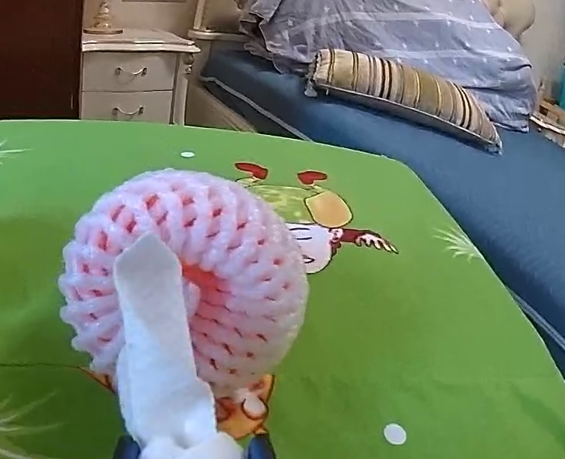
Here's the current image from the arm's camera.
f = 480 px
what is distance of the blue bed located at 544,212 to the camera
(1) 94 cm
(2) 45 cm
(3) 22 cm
(1) 94 cm

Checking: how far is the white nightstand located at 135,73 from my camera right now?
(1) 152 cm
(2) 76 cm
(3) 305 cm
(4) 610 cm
(1) 152 cm

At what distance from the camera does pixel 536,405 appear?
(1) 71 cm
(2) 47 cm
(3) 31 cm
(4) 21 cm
(4) 21 cm

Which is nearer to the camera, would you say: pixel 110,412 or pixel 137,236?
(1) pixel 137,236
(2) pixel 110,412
(1) pixel 137,236

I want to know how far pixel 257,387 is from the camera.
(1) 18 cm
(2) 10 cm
(1) 18 cm

